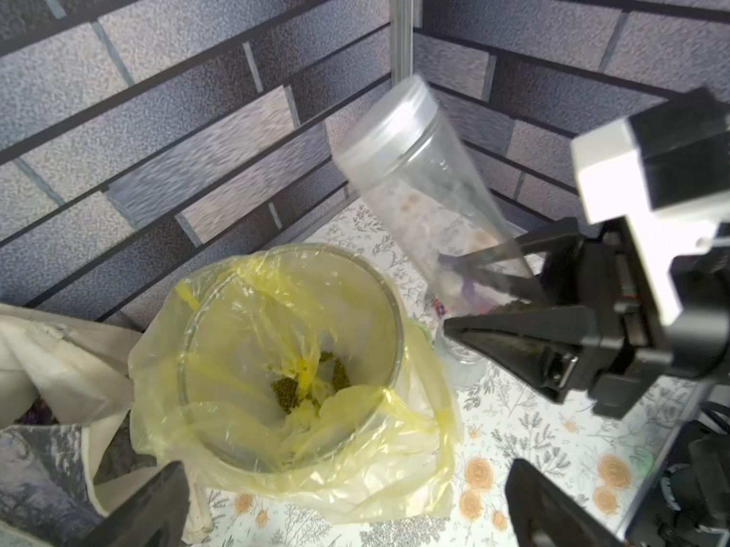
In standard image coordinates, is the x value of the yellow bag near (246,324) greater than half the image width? no
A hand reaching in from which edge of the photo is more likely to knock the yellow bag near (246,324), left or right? left
